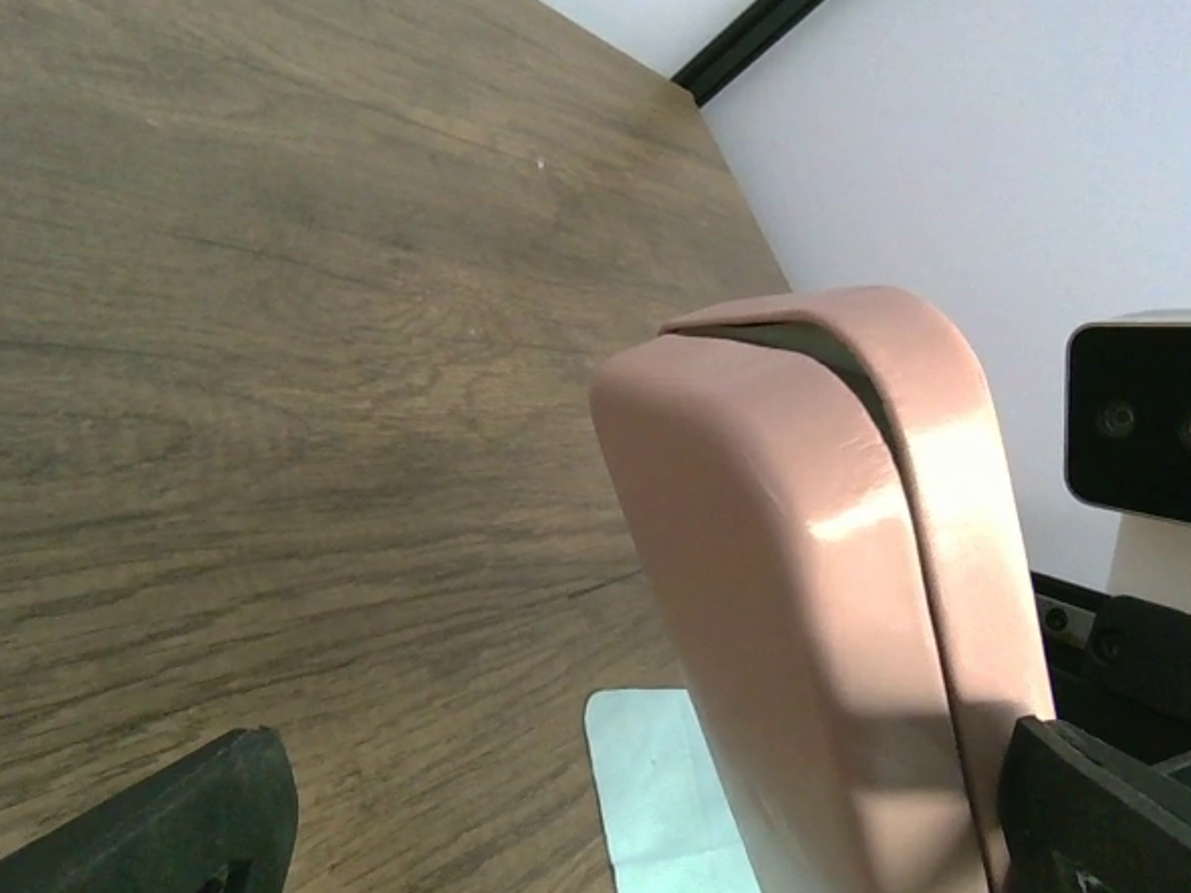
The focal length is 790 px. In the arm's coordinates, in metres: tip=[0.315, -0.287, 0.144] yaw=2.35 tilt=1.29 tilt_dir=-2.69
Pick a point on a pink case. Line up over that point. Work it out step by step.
Pink case: pixel (837, 573)
Spot straight below the gripper: (645, 772)
Error right in the picture: about -0.009 m, after correcting for the viewing angle (in raw pixels, the point is right of the landing spot)
Error up in the picture: about 0.010 m
Picture right, in the arm's axes = (cos(yaw), sin(yaw)) = (cos(2.35), sin(2.35)) = (-0.703, 0.711)
Picture up, in the arm's axes = (-sin(yaw), cos(yaw)) = (-0.711, -0.703)
Move = error right * picture right + error up * picture up = -0.009 * (-0.703, 0.711) + 0.010 * (-0.711, -0.703) = (-0.001, -0.013) m
Goal = tip + move = (0.315, -0.287) + (-0.001, -0.013) = (0.314, -0.300) m
Length of the move = sqrt((-0.001)^2 + (-0.013)^2) = 0.013 m
Lined up already (within 0.02 m)? 0.013 < 0.02, so yes
